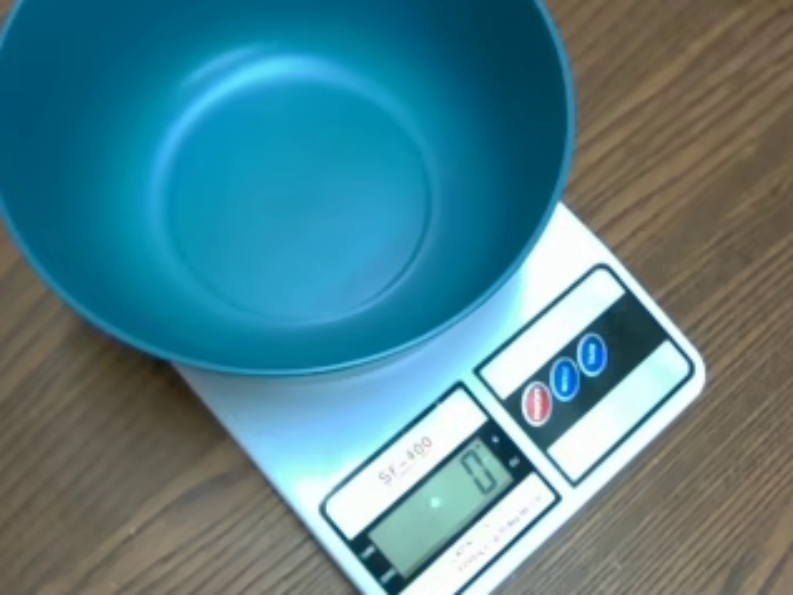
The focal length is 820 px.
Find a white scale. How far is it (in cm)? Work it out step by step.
Position in the image: (435, 453)
Endpoints: (299, 513), (612, 254)
Apparent span = √((612 - 299)² + (513 - 254)²) = 406 px
Physical span ≈ 15.1 cm
Distance = focal length × physical span / apparent span = 820 × 15.1 / 406 = 30.5 cm
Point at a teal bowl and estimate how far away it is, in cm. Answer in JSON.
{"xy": [279, 101], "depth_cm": 31.2}
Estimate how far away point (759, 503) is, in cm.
30.9
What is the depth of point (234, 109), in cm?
31.0
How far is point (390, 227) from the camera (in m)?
0.306
